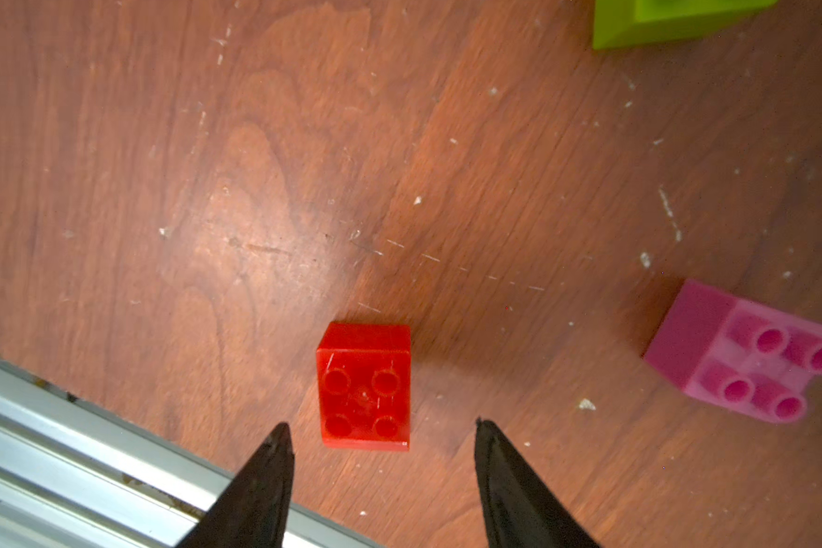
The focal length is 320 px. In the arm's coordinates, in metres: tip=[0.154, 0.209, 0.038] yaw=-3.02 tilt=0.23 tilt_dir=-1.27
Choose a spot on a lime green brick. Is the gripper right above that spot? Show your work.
Lime green brick: pixel (642, 14)
Spot straight below the gripper: (390, 419)
Offset right in the image ≈ 0.061 m
Offset up in the image ≈ 0.108 m
Image right, in the arm's axes = (cos(yaw), sin(yaw)) = (cos(-3.02), sin(-3.02)) = (-0.993, -0.121)
Image up, in the arm's axes = (-sin(yaw), cos(yaw)) = (0.121, -0.993)
Move = offset right · image right + offset up · image up = 0.061 · (-0.993, -0.121) + 0.108 · (0.121, -0.993) = (-0.048, -0.115) m
Target = tip + move = (0.154, 0.209) + (-0.048, -0.115) = (0.106, 0.094) m
Distance to move = √((-0.048)² + (-0.115)²) = 0.125 m
Lined up (within 0.02 m)? 0.125 ≥ 0.02, so no
